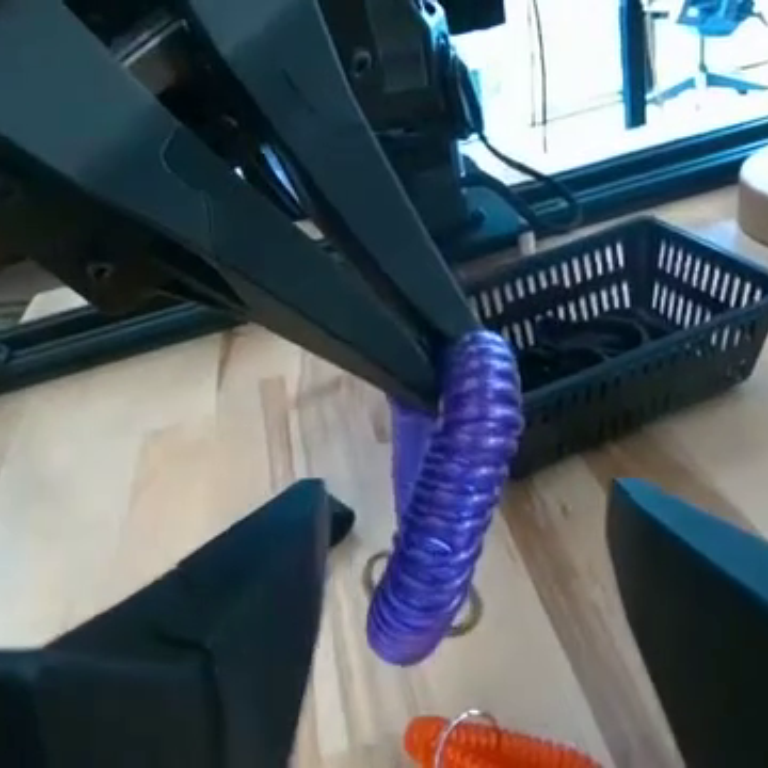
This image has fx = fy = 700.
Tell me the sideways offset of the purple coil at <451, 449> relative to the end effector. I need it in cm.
0.6 cm to the left
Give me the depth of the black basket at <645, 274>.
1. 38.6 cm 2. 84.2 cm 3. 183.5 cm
1
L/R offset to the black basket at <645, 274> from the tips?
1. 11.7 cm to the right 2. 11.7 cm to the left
1
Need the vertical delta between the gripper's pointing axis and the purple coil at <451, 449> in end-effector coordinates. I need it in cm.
1.7 cm up
